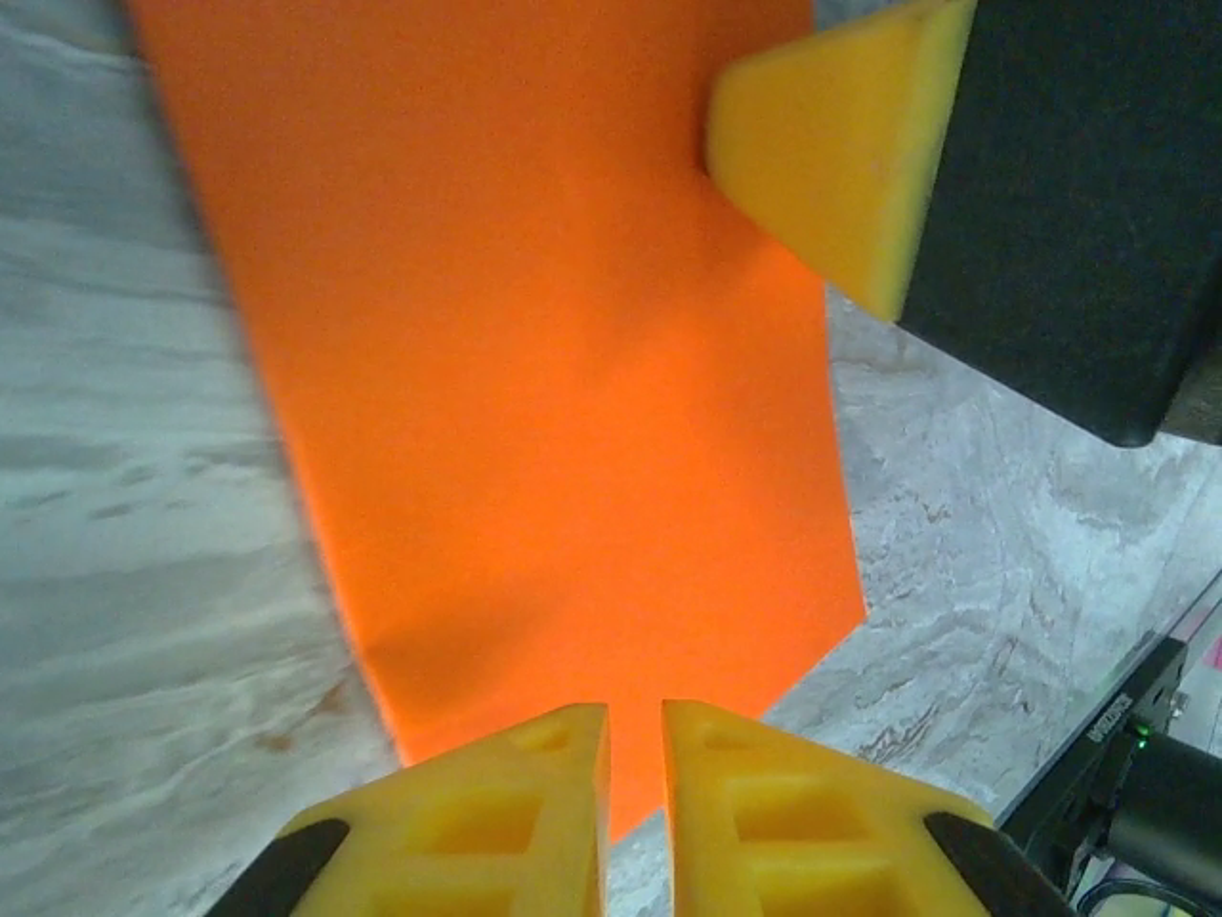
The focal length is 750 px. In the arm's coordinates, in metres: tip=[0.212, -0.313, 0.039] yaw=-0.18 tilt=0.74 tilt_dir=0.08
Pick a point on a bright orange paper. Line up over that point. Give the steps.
Bright orange paper: pixel (545, 367)
Where the gripper would land: (531, 670)
Error right in the image: about 0.004 m
Error up in the image: about 0.042 m
Image right, in the arm's axes = (cos(yaw), sin(yaw)) = (cos(-0.18), sin(-0.18)) = (0.984, -0.179)
Image up, in the arm's axes = (-sin(yaw), cos(yaw)) = (0.179, 0.984)
Move = error right * image right + error up * image up = 0.004 * (0.984, -0.179) + 0.042 * (0.179, 0.984) = (0.011, 0.041) m
Goal = tip + move = (0.212, -0.313) + (0.011, 0.041) = (0.223, -0.272) m
Length of the move = sqrt(0.011^2 + 0.041^2) = 0.042 m
Lined up before the move (within 0.02 m)? 0.042 >= 0.02, so no
